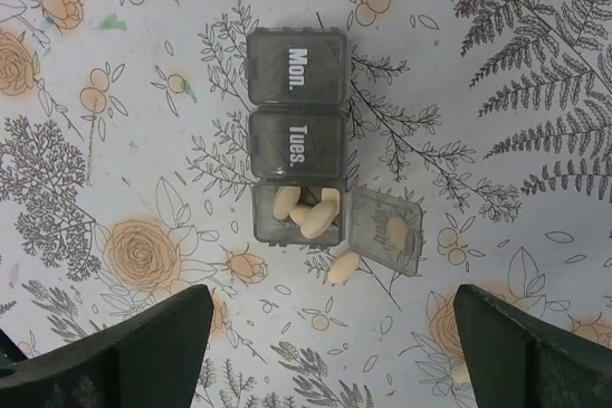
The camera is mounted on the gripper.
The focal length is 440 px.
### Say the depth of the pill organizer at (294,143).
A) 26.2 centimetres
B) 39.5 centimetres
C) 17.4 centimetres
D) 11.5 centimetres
C

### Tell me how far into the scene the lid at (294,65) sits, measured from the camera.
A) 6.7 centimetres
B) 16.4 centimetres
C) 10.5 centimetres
B

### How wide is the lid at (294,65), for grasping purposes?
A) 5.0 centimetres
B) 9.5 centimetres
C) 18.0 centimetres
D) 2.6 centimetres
D

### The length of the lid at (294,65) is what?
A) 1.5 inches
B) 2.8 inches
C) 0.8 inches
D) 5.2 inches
A

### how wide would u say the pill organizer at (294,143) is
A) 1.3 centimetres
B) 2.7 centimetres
B

